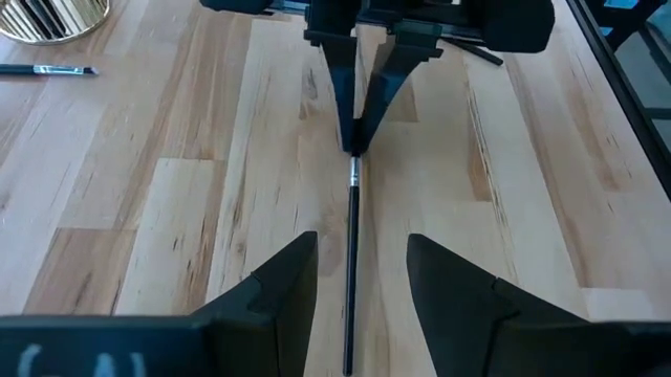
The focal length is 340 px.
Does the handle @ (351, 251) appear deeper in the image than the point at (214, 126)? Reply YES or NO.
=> NO
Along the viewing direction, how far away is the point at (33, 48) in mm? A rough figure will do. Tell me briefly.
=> It's about 249 mm away.
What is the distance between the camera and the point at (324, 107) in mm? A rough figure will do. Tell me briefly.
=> It's roughly 252 mm from the lens.
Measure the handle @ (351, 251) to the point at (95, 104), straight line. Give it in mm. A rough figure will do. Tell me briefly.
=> Around 202 mm, point to point.
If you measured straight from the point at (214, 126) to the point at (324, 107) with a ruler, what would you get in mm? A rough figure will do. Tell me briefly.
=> Roughly 79 mm.
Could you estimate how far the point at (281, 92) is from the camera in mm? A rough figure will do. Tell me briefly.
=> I'd say 255 mm.
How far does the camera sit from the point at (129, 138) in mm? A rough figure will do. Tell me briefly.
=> Around 222 mm.
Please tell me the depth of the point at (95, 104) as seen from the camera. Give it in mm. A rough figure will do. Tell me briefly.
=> I'd say 232 mm.
